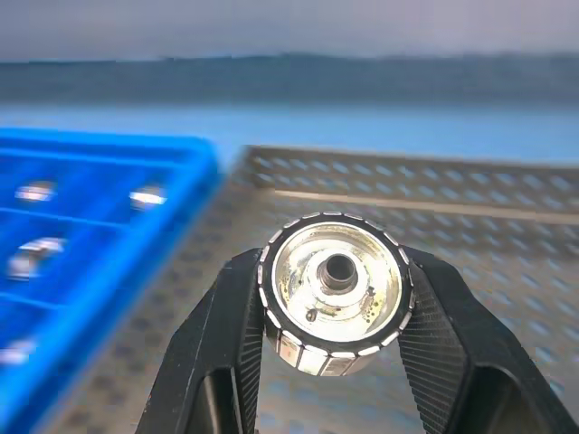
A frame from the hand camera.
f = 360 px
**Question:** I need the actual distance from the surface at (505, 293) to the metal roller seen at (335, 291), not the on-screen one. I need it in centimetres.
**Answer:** About 17.7 cm.

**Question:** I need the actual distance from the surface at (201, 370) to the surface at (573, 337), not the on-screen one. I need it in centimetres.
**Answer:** About 21.8 cm.

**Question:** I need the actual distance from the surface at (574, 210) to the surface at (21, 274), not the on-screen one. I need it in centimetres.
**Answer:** About 38.2 cm.

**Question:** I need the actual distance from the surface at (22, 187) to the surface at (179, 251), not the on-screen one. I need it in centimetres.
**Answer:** About 19.0 cm.

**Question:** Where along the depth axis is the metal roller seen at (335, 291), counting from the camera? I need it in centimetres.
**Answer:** About 8.0 cm.

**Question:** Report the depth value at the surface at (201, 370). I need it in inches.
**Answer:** About 2.3 in.

